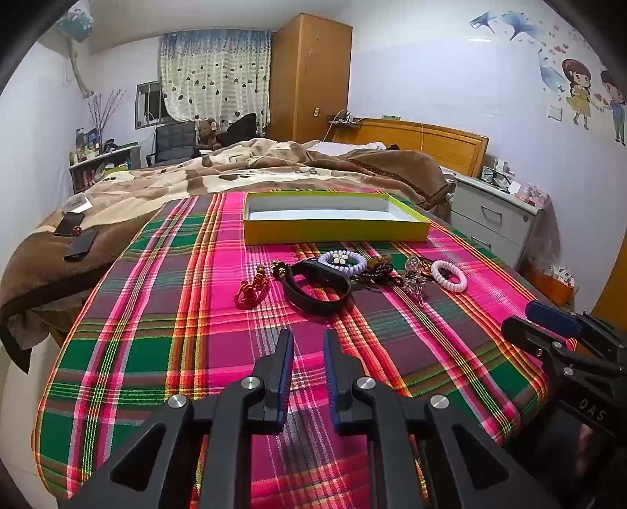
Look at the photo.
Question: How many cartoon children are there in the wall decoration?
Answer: Two

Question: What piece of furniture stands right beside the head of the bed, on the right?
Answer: A pale grey cabinet with drawers stands next to the head of the bed.

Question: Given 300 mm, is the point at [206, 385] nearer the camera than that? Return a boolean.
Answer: true

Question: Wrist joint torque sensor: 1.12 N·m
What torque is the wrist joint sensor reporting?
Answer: 1.12 N·m

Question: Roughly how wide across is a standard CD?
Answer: About 12 centimetres

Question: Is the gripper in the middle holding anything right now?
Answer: No, nothing

